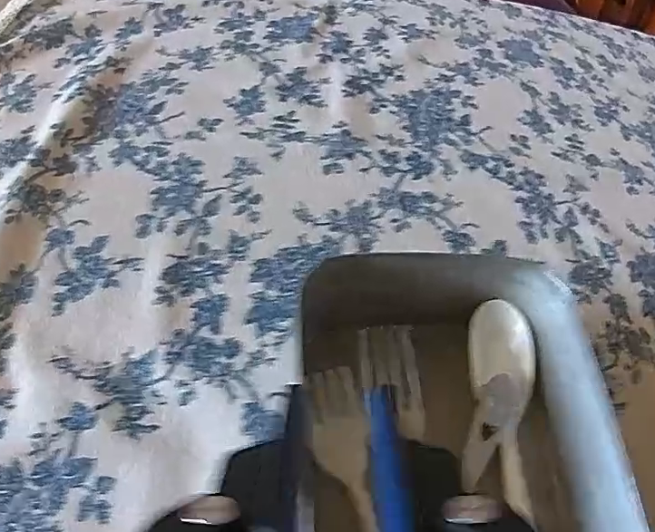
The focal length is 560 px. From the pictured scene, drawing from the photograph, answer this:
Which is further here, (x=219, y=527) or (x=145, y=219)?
(x=145, y=219)

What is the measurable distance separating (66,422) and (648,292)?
0.34 m

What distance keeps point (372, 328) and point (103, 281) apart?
0.14 m

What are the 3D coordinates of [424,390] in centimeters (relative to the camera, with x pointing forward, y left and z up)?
(24.8, -4.4, -5.7)

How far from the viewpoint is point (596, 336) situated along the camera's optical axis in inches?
11.30

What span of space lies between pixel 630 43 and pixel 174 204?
613mm

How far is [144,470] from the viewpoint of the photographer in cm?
21.6

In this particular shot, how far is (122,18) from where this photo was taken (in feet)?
1.56

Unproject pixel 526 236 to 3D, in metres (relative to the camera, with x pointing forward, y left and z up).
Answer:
(0.336, -0.125, 0.019)

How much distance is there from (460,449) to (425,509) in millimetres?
163

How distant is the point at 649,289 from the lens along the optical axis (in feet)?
1.04

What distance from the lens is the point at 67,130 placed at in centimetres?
35.3

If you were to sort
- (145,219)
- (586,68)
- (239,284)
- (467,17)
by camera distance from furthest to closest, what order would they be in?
(467,17), (586,68), (145,219), (239,284)

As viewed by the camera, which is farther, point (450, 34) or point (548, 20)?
point (548, 20)

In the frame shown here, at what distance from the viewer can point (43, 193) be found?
0.32 meters

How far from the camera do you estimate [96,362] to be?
0.25 meters

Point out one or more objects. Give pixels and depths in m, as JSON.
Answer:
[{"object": "cloth", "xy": [252, 155], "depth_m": 0.357}, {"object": "white spoon", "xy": [501, 364], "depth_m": 0.247}, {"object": "metal tray", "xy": [580, 373], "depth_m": 0.217}]

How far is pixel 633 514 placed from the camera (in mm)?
166
